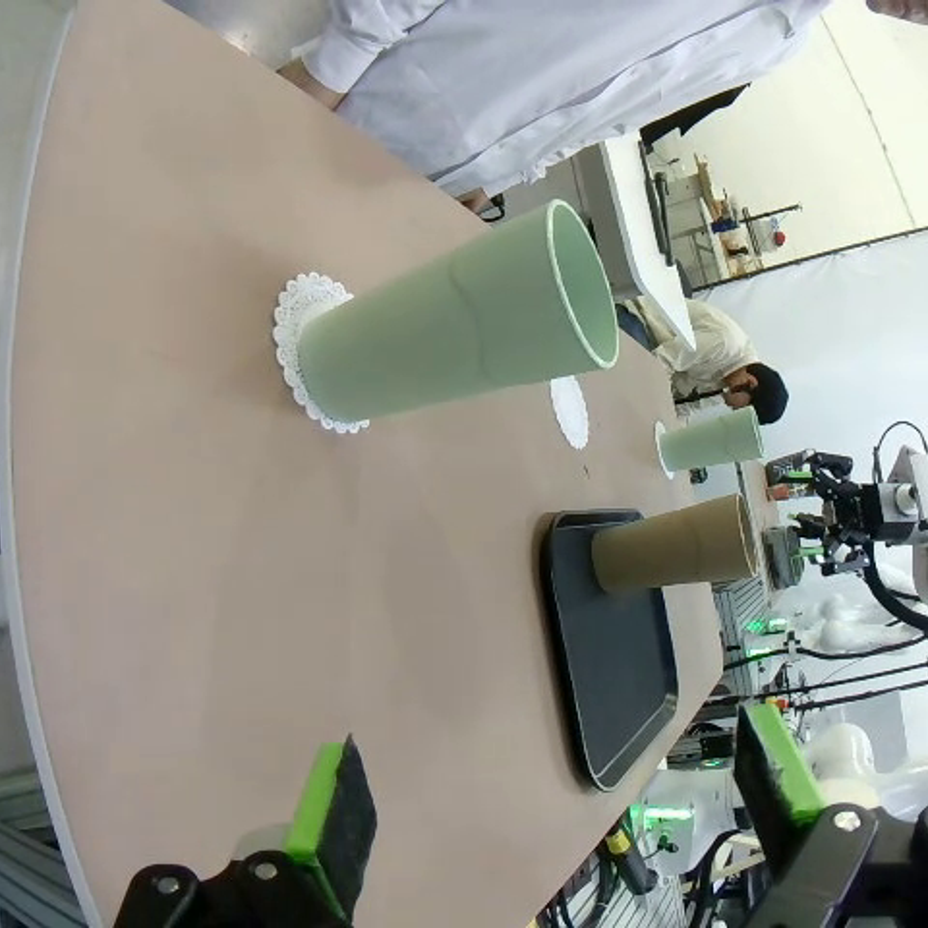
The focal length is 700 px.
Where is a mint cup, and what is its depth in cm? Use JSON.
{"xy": [509, 310], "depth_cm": 30.7}
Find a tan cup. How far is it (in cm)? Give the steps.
Position in the image: (702, 542)
Opposite edges: (666, 514), (680, 583)
Span in the image = √((680 − 666)² + (583 − 514)²) = 70 px
True span ≈ 6.9 cm
Depth = focal length × true span / span in the image = 700 × 6.9 / 70 = 69.0 cm
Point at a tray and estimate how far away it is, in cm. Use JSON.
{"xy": [608, 637], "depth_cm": 69.8}
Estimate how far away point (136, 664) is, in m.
0.232
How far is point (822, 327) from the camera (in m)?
3.493
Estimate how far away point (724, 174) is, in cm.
476.8
